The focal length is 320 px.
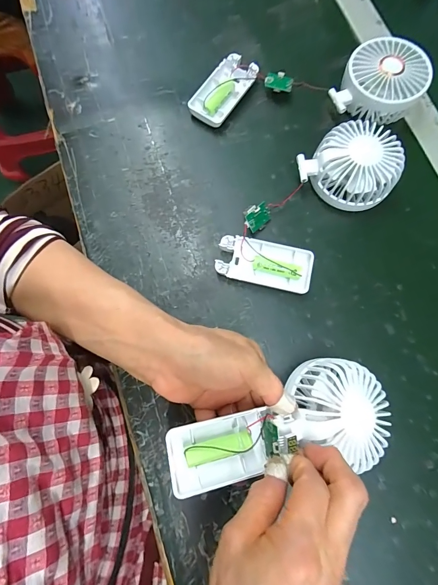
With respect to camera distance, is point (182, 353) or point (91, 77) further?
point (91, 77)

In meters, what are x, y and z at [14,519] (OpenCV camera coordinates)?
(-0.104, 0.115, 0.161)

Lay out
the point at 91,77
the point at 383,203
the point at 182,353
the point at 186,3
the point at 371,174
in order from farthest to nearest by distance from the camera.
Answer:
the point at 186,3 > the point at 91,77 > the point at 383,203 > the point at 371,174 > the point at 182,353

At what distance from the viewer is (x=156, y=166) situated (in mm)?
362

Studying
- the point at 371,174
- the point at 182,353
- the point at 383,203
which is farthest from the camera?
the point at 383,203

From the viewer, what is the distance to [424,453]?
0.29 metres

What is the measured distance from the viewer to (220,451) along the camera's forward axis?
225mm

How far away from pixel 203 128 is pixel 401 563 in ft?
1.55

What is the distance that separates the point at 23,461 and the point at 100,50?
0.46m

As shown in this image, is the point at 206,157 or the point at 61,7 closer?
the point at 206,157

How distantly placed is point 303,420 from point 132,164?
0.32 meters

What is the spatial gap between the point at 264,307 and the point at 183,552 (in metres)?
0.23

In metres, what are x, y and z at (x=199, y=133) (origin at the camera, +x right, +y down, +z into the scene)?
(-0.023, -0.189, 0.378)

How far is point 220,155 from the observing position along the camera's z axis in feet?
1.21

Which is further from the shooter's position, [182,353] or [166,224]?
[166,224]

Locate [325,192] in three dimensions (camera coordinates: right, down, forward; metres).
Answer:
(0.113, -0.105, 0.336)

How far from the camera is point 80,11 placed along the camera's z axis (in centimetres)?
41.2

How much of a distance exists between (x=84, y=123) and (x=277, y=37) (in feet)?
0.90

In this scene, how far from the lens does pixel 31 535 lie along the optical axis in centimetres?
16.4

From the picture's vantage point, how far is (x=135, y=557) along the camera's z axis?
0.31 meters

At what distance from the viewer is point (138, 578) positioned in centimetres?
30.6

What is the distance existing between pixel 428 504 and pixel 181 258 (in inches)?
12.62

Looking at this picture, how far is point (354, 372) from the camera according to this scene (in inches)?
10.28
